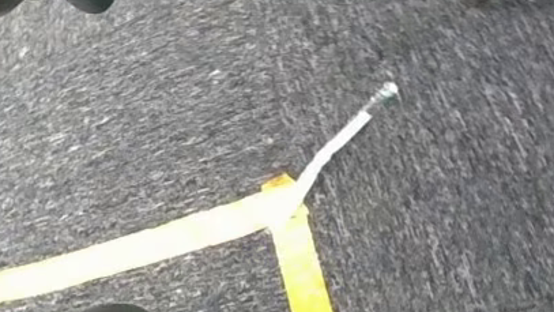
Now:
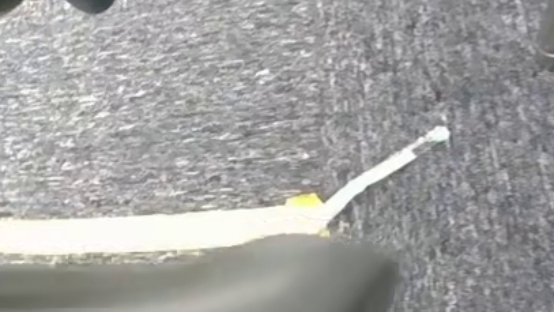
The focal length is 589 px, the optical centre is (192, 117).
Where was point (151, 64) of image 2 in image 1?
[110, 90]
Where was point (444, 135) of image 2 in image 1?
[393, 90]
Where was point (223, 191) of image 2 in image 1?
[201, 192]
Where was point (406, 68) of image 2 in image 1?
[345, 37]
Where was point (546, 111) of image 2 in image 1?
[481, 44]
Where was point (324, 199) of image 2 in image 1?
[296, 177]
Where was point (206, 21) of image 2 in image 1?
[153, 37]
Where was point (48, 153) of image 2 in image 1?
[30, 196]
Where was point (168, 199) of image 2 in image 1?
[151, 213]
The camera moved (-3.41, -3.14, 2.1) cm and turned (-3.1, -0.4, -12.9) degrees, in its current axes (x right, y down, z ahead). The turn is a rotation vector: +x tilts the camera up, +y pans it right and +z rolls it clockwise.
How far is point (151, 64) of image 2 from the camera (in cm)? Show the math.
In image 1: (110, 90)
Lens distortion: small
With the camera's turn undone = (110, 90) rotated by (3.1, 0.4, 12.9) degrees = (125, 41)
Shift in x = 125 - 151 = -26 px
Pixels from centre = 125 - 192 = -67 px
Depth = (focal length * move right - pixels from centre * move ahead) / shift = (589 * (-3.41) - (-67) * 2.1) / (-26) = (-2008.49 - (-140.7)) / (-26) = -1867.79 / (-26) = 71.8 cm
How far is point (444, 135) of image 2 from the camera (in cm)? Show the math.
In image 1: (393, 90)
Lens distortion: small
With the camera's turn undone = (393, 90) rotated by (3.1, 0.4, 12.9) degrees = (402, 104)
Shift in x = 402 - 444 = -42 px
Pixels from centre = 402 - 192 = 210 px
Depth = (focal length * move right - pixels from centre * move ahead) / shift = (589 * (-3.41) - 210 * 2.1) / (-42) = (-2008.49 - 441) / (-42) = -2449.49 / (-42) = 58.3 cm
